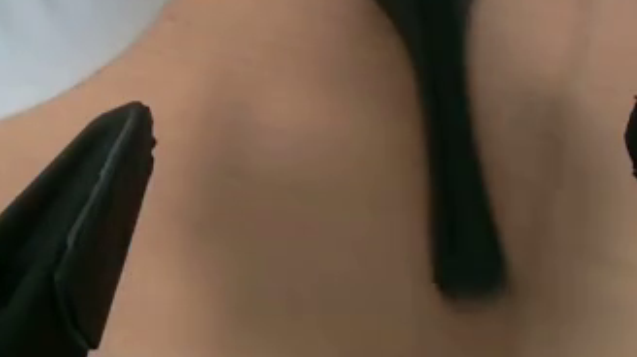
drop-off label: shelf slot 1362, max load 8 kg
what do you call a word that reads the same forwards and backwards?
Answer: a palindrome
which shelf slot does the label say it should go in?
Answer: slot 1362
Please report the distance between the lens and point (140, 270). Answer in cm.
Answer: 19.4
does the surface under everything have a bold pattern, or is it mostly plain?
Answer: mostly plain
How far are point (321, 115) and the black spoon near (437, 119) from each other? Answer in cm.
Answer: 3.9
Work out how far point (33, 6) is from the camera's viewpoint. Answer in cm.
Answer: 19.7
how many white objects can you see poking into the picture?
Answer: one
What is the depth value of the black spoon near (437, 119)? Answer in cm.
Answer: 20.1
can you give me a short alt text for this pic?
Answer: blurry black handle on a tan surface between gripper fingers
